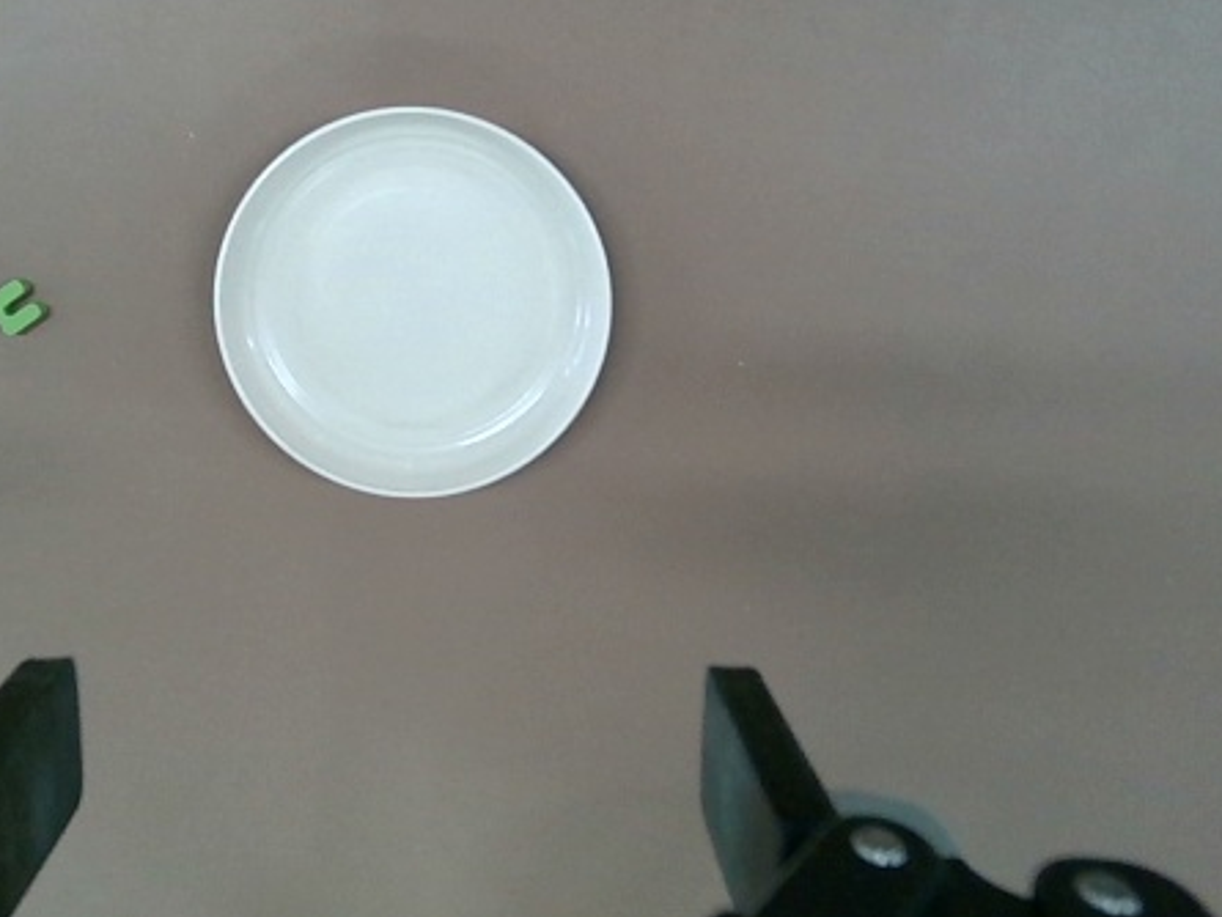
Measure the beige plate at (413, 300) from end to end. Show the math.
True span ≈ 20.1 cm
Edges: (212, 303), (613, 303)
Apparent span = 613 − 212 = 401 px
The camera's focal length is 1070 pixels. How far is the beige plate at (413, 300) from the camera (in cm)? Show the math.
Depth = focal length × true span ÷ apparent span = 1070 × 20.1 ÷ 401 = 53.6 cm
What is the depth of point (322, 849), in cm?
61.3
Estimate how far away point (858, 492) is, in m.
0.568
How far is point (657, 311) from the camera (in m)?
0.553
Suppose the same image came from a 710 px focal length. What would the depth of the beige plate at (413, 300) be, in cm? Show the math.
Depth = focal length × true span ÷ apparent span = 710 × 20.1 ÷ 401 = 35.6 cm
